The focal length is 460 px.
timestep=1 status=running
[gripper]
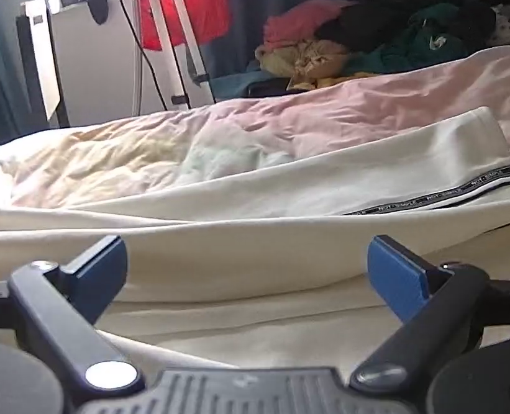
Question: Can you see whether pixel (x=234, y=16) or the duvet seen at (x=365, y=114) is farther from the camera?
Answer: Pixel (x=234, y=16).

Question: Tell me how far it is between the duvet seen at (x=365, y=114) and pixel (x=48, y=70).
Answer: About 103.4 cm.

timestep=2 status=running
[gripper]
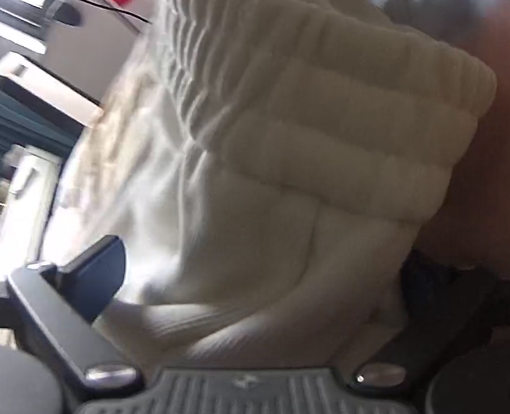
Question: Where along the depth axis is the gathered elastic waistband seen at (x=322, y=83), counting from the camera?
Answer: About 10.2 cm.

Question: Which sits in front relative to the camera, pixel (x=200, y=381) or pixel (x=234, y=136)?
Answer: Pixel (x=200, y=381).

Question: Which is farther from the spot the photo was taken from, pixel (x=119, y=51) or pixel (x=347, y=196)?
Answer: Pixel (x=119, y=51).

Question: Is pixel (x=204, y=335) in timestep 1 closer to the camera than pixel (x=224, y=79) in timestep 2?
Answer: No.

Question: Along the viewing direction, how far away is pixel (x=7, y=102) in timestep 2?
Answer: About 181.3 cm.

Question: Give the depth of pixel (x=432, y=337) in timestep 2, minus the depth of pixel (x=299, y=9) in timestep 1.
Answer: -139.0 cm.

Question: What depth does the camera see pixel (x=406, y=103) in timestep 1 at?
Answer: About 62.3 cm.

